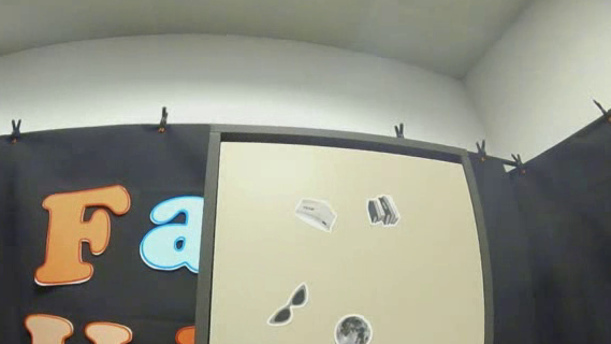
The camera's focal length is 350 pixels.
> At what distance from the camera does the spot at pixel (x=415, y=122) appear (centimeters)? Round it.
Looking through the camera, the spot at pixel (x=415, y=122) is about 200 centimeters away.
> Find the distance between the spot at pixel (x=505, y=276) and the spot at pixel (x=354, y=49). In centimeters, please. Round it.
The spot at pixel (x=354, y=49) lies at a distance from the spot at pixel (x=505, y=276) of about 178 centimeters.
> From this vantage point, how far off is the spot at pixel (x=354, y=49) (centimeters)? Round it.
The range from the camera to the spot at pixel (x=354, y=49) is 219 centimeters.
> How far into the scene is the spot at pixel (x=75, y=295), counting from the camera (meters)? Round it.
Measured from the camera, the spot at pixel (x=75, y=295) is 0.67 meters away.
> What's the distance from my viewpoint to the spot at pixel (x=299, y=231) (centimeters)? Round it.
The spot at pixel (x=299, y=231) sits 38 centimeters from the camera.
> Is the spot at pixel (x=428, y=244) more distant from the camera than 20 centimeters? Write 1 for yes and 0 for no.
1
